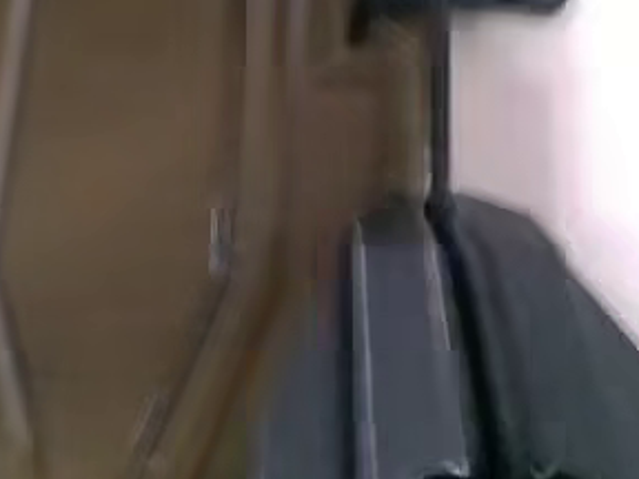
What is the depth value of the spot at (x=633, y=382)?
~65 millimetres
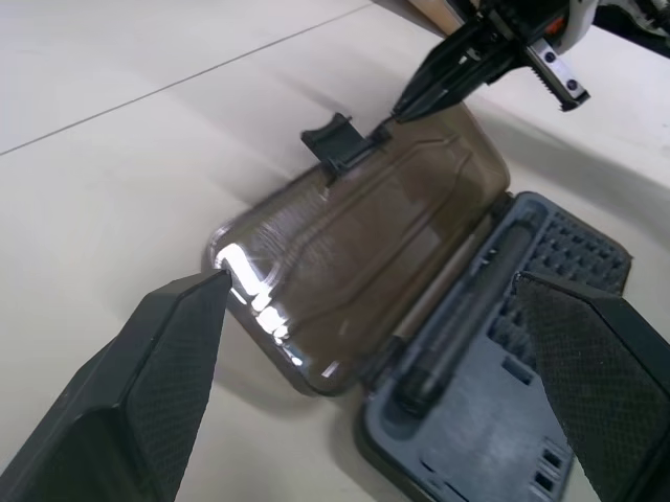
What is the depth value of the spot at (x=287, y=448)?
~160 millimetres
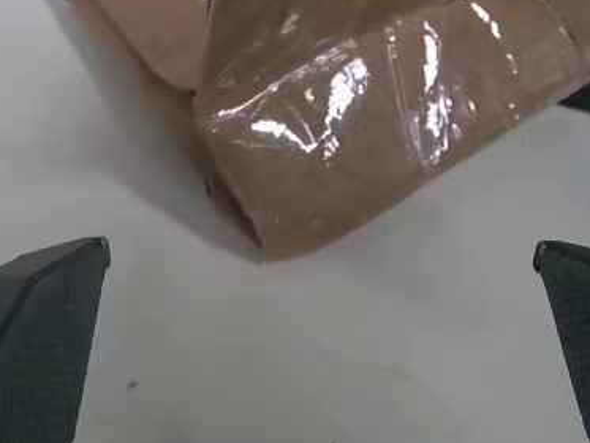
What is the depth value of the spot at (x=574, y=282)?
~94 millimetres
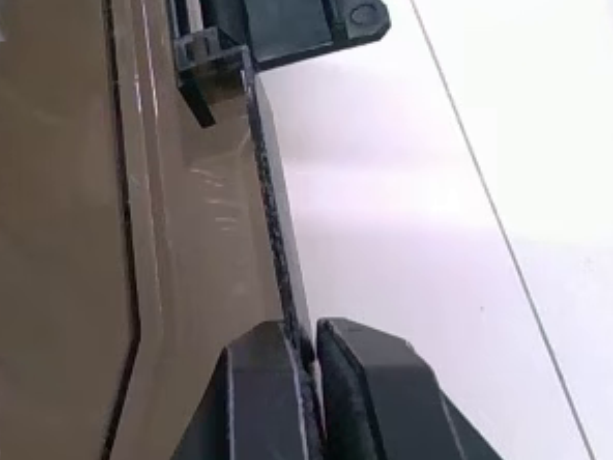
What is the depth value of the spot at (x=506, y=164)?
~317 millimetres
